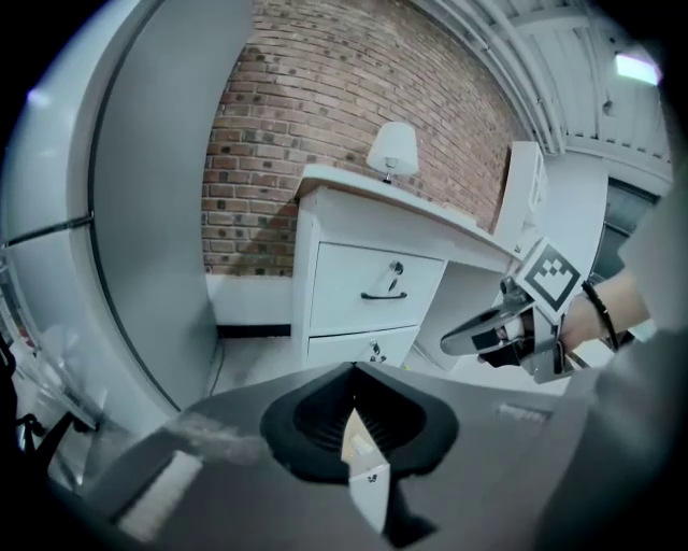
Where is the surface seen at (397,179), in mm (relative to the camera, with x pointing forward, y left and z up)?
(748, -263, 520)

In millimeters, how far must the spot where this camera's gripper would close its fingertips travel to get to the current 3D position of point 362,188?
175

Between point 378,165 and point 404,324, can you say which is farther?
point 378,165

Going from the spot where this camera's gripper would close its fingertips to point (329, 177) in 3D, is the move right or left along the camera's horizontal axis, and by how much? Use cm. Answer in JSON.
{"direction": "left", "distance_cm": 2.7}

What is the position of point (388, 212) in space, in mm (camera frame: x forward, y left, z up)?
(251, -69, 109)

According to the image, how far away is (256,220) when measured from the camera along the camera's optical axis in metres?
0.624

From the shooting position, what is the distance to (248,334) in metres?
0.761

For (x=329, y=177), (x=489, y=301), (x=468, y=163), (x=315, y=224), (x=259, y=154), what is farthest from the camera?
(x=468, y=163)

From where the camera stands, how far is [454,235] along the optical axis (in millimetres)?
321

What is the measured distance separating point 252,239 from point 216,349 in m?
0.556

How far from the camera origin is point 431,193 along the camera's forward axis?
0.849 metres

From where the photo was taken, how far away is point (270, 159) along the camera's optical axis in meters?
0.536

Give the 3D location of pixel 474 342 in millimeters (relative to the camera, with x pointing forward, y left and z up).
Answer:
(162, -157, -78)

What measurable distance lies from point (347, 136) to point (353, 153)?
82 millimetres

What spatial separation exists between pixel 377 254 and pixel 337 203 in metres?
0.112

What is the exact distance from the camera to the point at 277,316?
31.41 inches

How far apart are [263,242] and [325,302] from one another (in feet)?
1.794

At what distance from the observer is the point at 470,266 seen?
0.719m

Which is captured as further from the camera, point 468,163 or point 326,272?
point 468,163

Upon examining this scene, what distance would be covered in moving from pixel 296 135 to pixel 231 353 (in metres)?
1.010

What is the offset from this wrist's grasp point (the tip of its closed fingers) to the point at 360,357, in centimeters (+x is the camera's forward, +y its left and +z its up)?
(27.5, -2.7, -14.5)

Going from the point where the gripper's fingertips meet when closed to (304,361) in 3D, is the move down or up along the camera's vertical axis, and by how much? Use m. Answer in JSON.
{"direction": "down", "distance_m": 0.125}

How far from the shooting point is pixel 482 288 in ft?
2.164

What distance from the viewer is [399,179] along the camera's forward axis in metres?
0.752

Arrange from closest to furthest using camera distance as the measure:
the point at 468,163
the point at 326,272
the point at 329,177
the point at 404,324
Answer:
1. the point at 329,177
2. the point at 326,272
3. the point at 404,324
4. the point at 468,163

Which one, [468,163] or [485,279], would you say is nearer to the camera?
[485,279]

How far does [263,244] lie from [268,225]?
9.0cm
